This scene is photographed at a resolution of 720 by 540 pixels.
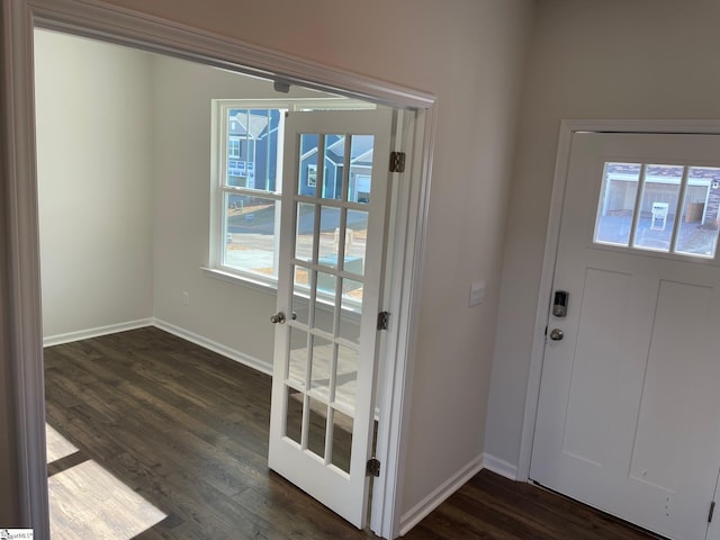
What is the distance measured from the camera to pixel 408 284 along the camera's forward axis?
2318mm

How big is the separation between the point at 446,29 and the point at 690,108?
1173 mm

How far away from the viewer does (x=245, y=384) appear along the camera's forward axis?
4141mm

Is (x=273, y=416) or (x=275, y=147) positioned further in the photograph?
(x=275, y=147)

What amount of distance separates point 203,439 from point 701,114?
3176mm

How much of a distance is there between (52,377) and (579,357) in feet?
12.0

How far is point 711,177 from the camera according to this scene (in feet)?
7.84

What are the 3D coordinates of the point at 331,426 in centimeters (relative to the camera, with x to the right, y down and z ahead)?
(-14, 77, 262)

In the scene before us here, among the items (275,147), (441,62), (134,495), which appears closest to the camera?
(441,62)

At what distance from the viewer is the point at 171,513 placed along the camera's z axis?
2598mm

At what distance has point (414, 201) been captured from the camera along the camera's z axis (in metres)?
2.25

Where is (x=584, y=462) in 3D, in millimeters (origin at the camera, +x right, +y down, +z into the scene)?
(1219, 1048, 2895)

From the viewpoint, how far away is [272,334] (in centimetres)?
427

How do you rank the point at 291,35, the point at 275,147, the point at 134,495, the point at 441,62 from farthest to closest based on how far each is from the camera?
the point at 275,147, the point at 134,495, the point at 441,62, the point at 291,35

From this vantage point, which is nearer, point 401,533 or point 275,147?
point 401,533

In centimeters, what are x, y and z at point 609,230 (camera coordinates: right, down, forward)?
(125, -20, 268)

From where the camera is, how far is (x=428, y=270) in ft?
7.93

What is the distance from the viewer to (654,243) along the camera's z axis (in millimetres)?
2559

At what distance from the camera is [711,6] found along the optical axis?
90.7 inches

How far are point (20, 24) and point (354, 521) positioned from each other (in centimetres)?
238

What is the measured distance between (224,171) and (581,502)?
11.7ft

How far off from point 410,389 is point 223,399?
1.89m

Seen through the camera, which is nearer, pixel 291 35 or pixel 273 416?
pixel 291 35
